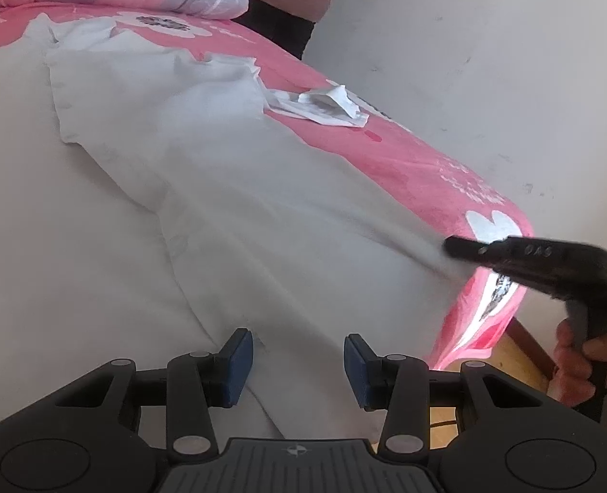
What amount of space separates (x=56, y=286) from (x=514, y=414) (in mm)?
183

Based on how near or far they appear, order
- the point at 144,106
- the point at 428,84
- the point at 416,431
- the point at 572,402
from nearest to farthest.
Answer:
the point at 416,431
the point at 572,402
the point at 144,106
the point at 428,84

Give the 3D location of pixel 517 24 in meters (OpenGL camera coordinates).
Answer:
(0.834, 0.873, -1.029)

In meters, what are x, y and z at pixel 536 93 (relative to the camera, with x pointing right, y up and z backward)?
(0.876, 0.584, -1.071)

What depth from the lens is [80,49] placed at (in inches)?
13.58

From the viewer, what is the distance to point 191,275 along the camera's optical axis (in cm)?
18.2

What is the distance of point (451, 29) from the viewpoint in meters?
1.228

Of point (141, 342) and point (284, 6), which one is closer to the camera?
point (141, 342)

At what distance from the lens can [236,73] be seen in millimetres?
410

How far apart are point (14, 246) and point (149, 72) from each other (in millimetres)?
298

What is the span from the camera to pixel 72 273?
0.500 ft

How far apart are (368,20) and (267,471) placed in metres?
1.847

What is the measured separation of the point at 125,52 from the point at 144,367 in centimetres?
42.8

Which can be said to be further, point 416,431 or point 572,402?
point 572,402

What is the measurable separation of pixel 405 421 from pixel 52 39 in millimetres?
540

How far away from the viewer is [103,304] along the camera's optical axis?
5.90 inches

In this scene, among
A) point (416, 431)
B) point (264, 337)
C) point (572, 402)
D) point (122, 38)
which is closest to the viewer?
point (416, 431)

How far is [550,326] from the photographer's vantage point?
124.1 centimetres

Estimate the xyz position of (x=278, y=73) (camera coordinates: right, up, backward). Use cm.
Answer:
(-4.7, 32.3, -62.2)

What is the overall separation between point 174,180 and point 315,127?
0.281m

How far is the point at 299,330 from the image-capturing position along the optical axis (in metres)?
0.172

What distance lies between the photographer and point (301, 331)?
17.2cm

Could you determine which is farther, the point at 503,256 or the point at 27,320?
the point at 503,256
